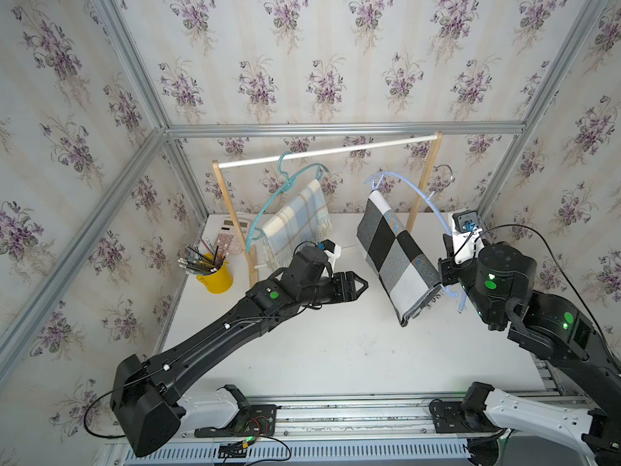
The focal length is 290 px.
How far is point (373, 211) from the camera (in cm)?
76.4
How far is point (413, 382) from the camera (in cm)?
83.3
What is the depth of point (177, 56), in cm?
82.2
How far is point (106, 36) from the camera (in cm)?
73.3
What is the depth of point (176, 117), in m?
0.95
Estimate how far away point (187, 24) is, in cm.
76.4
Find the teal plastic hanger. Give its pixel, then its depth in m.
(259, 235), 0.804 m
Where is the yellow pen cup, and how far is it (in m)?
(220, 281), 0.923 m
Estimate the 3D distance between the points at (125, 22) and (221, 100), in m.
0.28
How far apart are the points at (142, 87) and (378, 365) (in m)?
1.06
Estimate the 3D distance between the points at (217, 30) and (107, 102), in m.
0.34
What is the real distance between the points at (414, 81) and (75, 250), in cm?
98.4
